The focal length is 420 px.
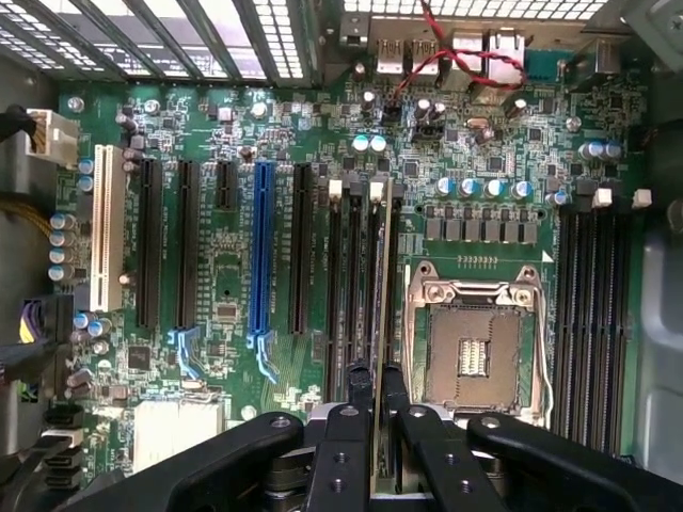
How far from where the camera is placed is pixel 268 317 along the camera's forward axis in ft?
0.741

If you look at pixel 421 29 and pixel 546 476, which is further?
pixel 421 29

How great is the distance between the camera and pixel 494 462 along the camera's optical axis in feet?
0.323

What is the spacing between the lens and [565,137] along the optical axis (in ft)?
0.741

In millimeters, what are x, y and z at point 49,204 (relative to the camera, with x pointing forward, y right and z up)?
(225, -157, 31)

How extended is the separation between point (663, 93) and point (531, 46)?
7.5 centimetres

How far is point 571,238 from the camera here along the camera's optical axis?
0.222m

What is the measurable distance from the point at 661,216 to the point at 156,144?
269 millimetres

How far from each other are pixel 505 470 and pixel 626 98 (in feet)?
0.728

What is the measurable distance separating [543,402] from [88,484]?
246 mm

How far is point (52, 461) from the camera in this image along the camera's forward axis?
220 mm

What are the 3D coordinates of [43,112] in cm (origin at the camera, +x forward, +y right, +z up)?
(20.2, -14.5, 7.2)

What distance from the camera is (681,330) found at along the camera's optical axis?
0.205 metres

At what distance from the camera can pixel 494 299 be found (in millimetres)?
225

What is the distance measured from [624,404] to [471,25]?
21.2cm

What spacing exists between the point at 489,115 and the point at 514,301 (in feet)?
0.330

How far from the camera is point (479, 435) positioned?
3.93 inches

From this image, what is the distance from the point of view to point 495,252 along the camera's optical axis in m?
0.226

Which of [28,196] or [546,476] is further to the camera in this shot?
[28,196]

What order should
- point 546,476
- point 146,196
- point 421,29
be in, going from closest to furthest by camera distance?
point 546,476
point 421,29
point 146,196

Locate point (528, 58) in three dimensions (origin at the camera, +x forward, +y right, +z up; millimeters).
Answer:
(214, 97, 104)

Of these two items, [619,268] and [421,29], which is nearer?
[421,29]

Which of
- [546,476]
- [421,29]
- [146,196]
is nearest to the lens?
[546,476]
